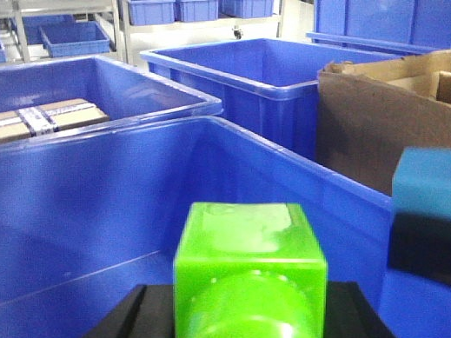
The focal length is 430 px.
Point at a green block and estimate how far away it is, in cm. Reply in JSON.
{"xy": [250, 295], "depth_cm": 8.3}
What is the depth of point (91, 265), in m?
0.468
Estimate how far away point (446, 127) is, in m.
0.422
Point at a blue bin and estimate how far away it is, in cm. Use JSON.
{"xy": [83, 199], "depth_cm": 43.5}
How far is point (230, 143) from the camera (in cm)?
44.9
